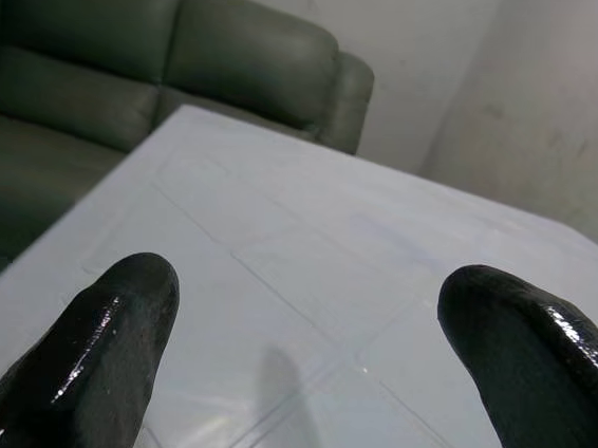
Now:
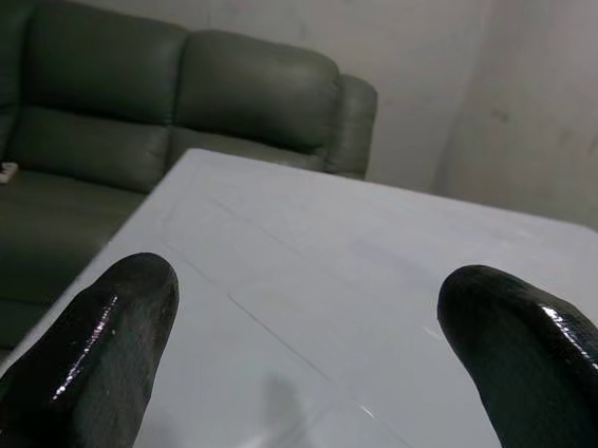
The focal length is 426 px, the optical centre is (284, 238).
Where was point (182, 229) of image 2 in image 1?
[176, 181]
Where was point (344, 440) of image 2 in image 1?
[351, 404]
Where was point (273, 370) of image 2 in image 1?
[275, 328]
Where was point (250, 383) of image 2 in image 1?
[252, 339]
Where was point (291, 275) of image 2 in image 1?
[290, 238]
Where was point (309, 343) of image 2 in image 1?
[310, 306]
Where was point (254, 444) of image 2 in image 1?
[257, 401]
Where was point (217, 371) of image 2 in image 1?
[216, 324]
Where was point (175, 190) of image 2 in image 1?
[169, 143]
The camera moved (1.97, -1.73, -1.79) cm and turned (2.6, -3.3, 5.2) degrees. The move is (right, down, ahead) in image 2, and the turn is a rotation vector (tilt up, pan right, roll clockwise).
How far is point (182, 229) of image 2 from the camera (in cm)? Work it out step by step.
Match in image 1: (176, 181)
Lens distortion: small
Without the rotation = (176, 181) rotated by (-2.6, 3.3, -5.2) degrees = (198, 210)
Parallax in y = 210 - 229 = -19 px
Pixels from centre = 210 - 238 = -28 px
Depth = (focal length * move down - pixels from centre * move ahead) / parallax = (426 * (-1.73) - (-28) * (-1.79)) / (-19) = (-736.98 - 50.12) / (-19) = -787.1 / (-19) = 41.4 cm
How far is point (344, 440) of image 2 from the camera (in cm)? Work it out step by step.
Match in image 1: (351, 404)
Lens distortion: small
Without the rotation = (351, 404) rotated by (-2.6, 3.3, -5.2) degrees = (394, 421)
Parallax in x = 394 - 344 = 50 px
Pixels from centre = 394 - 284 = 110 px
Depth = (focal length * move right - pixels from centre * move ahead) / parallax = (426 * 1.97 - 110 * (-1.79)) / 50 = (839.22 - (-196.9)) / 50 = 1036.12 / 50 = 20.7 cm
